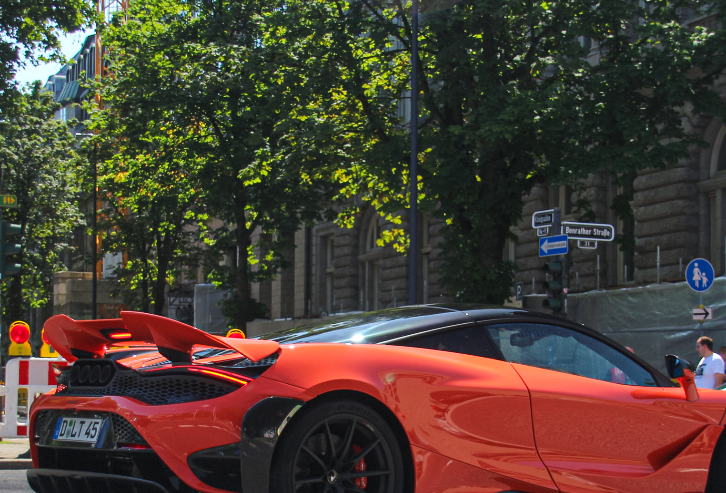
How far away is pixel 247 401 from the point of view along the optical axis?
5.33 meters

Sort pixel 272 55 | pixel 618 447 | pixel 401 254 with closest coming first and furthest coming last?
pixel 618 447 < pixel 272 55 < pixel 401 254

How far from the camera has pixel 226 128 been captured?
3299 centimetres

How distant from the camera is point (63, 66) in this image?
27.8m

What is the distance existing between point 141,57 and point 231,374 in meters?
30.1

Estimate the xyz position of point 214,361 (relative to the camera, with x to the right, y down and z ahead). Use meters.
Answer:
(-0.68, 0.53, 5.48)

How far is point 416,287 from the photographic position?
26.2 metres

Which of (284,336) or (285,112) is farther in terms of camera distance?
(285,112)

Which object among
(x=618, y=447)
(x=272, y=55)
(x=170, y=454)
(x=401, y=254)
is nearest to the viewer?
(x=170, y=454)

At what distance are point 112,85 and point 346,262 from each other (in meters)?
13.0

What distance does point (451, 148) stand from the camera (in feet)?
74.7

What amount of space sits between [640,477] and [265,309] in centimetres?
3159

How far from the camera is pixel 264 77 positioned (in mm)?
27935

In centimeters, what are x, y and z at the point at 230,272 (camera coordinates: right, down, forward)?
(-425, 86, 3850)

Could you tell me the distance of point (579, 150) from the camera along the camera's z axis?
2230 centimetres

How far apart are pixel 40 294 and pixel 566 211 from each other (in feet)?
97.1

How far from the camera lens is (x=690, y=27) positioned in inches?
992

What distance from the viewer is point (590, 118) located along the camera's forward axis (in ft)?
72.9

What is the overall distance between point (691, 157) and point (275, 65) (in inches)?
383

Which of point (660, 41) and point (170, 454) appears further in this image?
point (660, 41)

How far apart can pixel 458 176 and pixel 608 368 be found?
16447 millimetres

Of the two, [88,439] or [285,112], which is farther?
[285,112]

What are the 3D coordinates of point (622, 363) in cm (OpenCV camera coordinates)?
(145, 65, 655)
